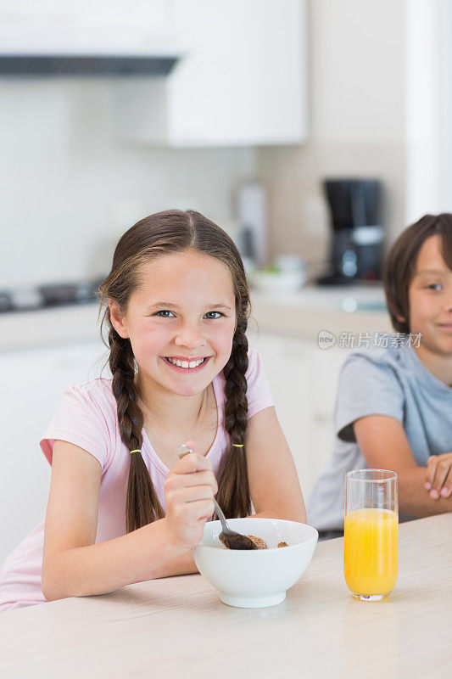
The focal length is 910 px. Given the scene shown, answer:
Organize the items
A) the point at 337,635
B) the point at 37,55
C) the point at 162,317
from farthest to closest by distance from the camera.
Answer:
the point at 37,55 → the point at 162,317 → the point at 337,635

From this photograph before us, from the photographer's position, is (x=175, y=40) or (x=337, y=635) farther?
(x=175, y=40)

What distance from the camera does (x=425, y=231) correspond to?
171 centimetres

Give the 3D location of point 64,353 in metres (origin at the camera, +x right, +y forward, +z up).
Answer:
(-0.53, 2.97, -0.05)

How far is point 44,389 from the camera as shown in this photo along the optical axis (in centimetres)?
290

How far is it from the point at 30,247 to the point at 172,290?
229 cm

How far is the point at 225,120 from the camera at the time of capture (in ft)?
11.2

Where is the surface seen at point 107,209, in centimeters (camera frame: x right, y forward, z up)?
(-47, 357, 51)

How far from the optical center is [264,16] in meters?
3.46

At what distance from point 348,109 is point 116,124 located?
2.93 feet

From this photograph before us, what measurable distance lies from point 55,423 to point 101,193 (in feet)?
7.85

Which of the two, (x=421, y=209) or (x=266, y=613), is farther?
(x=421, y=209)

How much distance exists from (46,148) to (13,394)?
1.05 m

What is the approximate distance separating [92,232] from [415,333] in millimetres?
2066

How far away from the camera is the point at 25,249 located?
3.41 m

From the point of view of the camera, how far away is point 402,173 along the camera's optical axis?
3281mm

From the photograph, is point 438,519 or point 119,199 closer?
point 438,519

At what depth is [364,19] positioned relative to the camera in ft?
10.9

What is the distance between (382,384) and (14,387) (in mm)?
1523

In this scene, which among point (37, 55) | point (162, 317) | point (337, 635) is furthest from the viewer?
point (37, 55)

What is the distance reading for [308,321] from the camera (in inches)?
119

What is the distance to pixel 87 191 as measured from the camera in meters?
3.52

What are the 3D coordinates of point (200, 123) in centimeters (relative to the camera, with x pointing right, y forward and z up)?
(-9, 336, 79)
